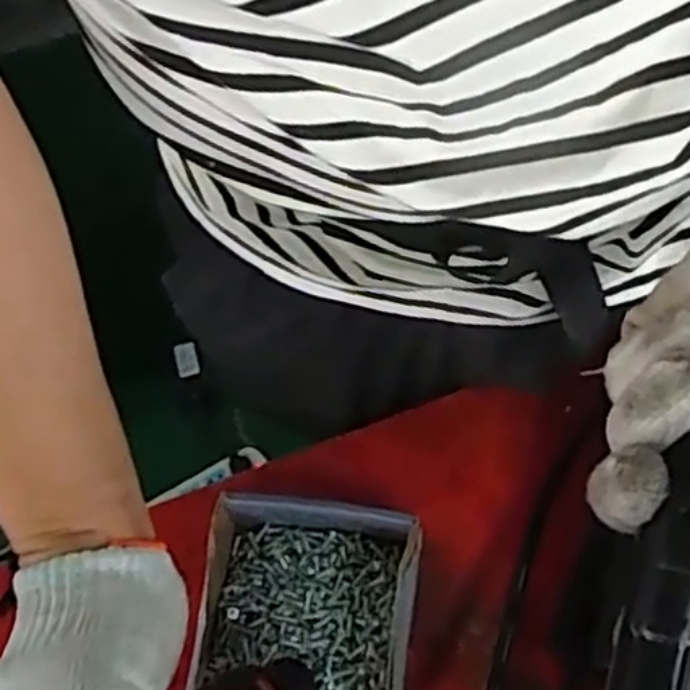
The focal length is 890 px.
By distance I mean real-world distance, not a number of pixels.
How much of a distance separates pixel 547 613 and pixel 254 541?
0.615 ft

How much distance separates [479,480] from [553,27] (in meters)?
0.357

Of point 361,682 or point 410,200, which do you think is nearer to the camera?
point 410,200

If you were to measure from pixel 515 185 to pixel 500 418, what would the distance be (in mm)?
306

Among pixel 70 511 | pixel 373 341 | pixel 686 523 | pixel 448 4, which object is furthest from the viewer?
pixel 373 341

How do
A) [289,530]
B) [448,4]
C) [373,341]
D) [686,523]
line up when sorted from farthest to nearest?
[289,530] → [373,341] → [686,523] → [448,4]

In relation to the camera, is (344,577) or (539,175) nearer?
(539,175)

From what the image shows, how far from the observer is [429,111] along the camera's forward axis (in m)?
0.276

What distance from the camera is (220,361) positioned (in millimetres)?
601

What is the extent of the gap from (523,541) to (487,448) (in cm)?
6.8

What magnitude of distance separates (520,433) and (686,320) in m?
0.288

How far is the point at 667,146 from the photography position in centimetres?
28.3

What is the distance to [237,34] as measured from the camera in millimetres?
274

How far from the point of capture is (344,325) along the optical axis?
1.603 ft

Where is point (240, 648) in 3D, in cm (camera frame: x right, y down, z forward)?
(-6.3, 18.2, 52.4)

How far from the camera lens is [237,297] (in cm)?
50.4

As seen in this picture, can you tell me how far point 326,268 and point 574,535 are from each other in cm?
22.7

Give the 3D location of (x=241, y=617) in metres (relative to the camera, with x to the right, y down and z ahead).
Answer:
(-0.063, 0.166, 0.534)

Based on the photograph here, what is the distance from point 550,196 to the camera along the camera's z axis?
0.980ft

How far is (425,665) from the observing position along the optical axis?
0.530 m

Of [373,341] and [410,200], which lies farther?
[373,341]

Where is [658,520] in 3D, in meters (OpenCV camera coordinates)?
(0.106, 0.059, 0.291)

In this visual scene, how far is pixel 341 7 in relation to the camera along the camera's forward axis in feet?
0.814
